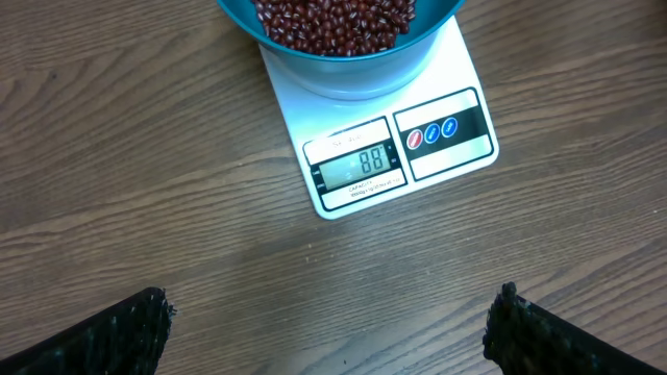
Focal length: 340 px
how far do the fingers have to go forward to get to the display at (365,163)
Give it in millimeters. approx. 172 mm
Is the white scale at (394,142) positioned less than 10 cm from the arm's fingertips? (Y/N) N
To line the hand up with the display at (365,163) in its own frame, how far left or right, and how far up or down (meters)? 0.024 m to the right and 0.025 m down
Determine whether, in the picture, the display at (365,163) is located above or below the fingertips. above
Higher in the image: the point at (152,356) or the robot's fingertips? the robot's fingertips
